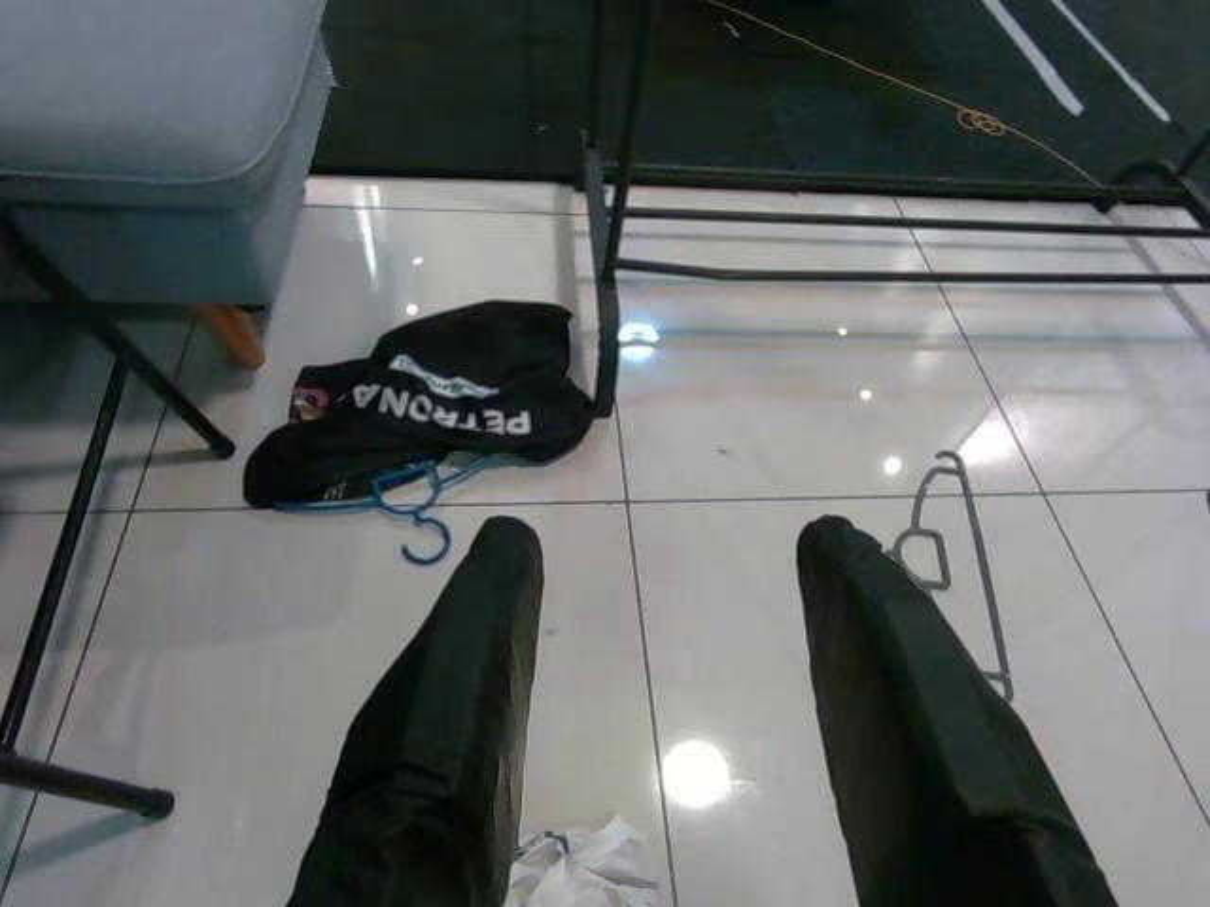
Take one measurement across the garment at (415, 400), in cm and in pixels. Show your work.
Actual size ≈ 33.7 cm
Edges: (279, 427), (565, 372)
Size in the image = sqrt((565 - 279)^2 + (427 - 372)^2) = 291 px
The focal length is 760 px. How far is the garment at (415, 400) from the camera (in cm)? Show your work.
Depth = focal length * actual size / size in the image = 760 * 33.7 / 291 = 88.0 cm
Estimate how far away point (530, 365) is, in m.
0.933
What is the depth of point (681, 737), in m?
0.735
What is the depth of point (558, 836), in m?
0.663
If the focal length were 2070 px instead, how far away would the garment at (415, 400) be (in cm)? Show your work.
Depth = focal length * actual size / size in the image = 2070 * 33.7 / 291 = 239.7 cm
